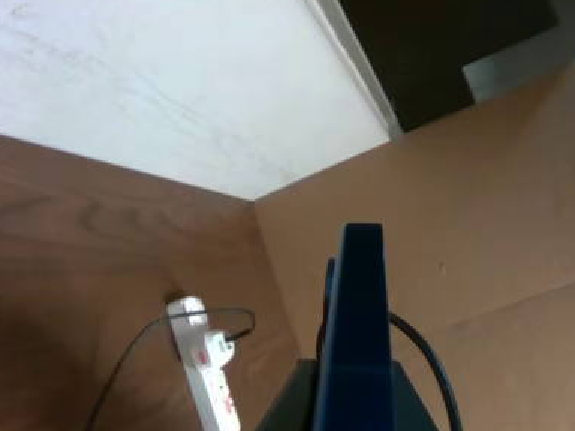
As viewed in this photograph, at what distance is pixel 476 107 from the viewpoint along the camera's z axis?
989 millimetres

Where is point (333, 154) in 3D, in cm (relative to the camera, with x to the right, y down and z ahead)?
(10.0, -12.9, 103.6)

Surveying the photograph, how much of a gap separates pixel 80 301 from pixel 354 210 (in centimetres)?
63.4

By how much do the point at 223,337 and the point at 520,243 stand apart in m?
0.613

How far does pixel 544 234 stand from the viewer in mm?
916

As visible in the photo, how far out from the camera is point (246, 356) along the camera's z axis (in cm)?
88.0

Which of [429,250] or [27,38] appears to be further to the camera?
[429,250]

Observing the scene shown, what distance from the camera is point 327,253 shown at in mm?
1097

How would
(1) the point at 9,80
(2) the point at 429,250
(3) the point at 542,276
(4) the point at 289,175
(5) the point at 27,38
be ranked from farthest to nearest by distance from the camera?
(4) the point at 289,175 > (2) the point at 429,250 > (3) the point at 542,276 > (1) the point at 9,80 > (5) the point at 27,38

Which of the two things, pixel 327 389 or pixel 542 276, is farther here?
pixel 542 276

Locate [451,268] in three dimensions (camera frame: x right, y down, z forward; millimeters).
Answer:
(344, 112, 984)

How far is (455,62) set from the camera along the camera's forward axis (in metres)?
0.970

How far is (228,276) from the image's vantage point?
3.053 feet

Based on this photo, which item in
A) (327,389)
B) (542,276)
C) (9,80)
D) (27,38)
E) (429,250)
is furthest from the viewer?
(429,250)

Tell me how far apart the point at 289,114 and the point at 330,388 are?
719 mm

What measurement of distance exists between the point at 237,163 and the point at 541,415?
0.760 meters

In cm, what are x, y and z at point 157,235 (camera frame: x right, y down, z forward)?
(-19.4, 3.1, 77.5)

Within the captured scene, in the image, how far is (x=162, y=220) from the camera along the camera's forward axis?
2.625 ft

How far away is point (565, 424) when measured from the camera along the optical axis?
874 millimetres

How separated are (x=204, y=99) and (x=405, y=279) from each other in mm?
597

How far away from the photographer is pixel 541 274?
35.92 inches

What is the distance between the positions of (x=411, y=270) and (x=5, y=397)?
75.7 cm

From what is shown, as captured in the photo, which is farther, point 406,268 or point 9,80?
point 406,268
